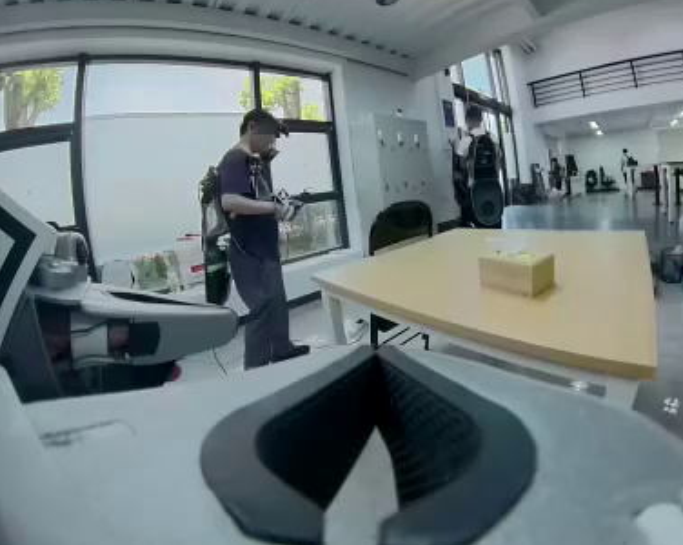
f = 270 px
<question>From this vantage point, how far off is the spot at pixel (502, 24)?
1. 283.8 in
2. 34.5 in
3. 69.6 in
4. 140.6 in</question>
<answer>3. 69.6 in</answer>
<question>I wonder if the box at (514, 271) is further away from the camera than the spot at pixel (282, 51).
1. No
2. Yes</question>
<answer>1. No</answer>
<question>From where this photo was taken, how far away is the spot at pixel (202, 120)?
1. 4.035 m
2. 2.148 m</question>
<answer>2. 2.148 m</answer>
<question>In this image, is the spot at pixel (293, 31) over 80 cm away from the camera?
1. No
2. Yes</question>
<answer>2. Yes</answer>
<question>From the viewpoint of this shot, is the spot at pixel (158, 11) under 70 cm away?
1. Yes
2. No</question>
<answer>2. No</answer>
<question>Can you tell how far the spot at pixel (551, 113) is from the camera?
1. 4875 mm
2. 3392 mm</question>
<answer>2. 3392 mm</answer>
